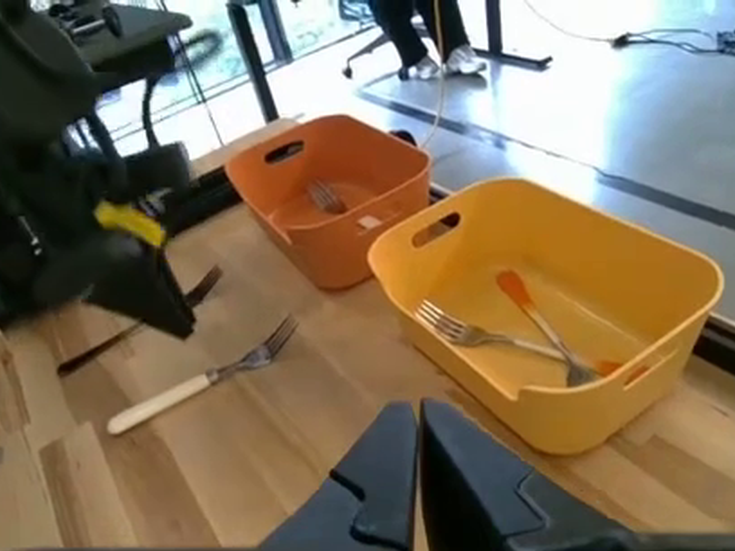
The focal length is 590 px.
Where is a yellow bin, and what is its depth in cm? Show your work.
Location: (626, 289)
Opposite edges: (444, 201), (667, 392)
Apparent size = √((667 - 444)² + (392 - 201)²) = 294 px
True size ≈ 20.3 cm
Distance = focal length · true size / apparent size = 590 · 20.3 / 294 = 40.7 cm
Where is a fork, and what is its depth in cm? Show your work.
Location: (258, 359)
Opposite edges: (113, 435), (294, 331)
Apparent size = √((294 - 113)² + (435 - 331)²) = 209 px
True size ≈ 16.5 cm
Distance = focal length · true size / apparent size = 590 · 16.5 / 209 = 46.6 cm
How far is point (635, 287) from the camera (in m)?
0.385
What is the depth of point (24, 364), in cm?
55.1
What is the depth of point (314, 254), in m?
0.495
